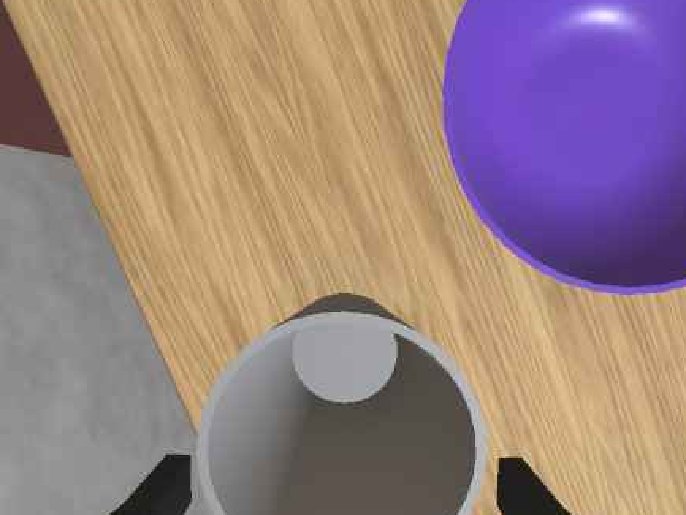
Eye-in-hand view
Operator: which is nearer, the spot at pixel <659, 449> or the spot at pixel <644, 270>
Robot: The spot at pixel <644, 270>
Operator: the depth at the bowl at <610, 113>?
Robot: 206 millimetres
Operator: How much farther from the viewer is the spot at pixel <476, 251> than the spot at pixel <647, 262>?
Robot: 31 millimetres
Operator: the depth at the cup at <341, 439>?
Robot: 194 millimetres
